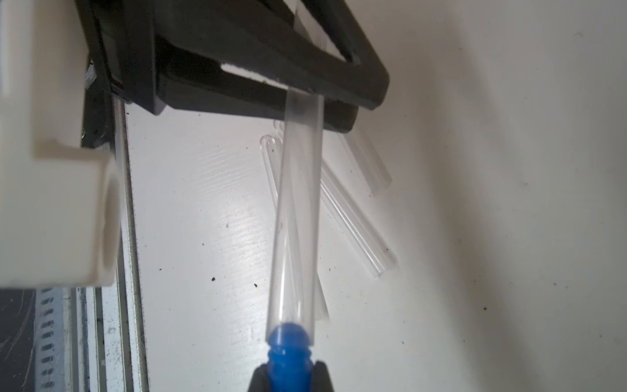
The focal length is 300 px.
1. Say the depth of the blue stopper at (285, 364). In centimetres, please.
About 8.0 centimetres from the camera.
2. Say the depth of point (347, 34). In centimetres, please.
About 11.3 centimetres from the camera.
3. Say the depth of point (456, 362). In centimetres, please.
About 19.7 centimetres from the camera.
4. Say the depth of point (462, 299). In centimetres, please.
About 20.5 centimetres from the camera.
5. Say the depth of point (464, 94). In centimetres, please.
About 23.8 centimetres from the camera.
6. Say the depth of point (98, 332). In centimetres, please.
About 25.8 centimetres from the camera.
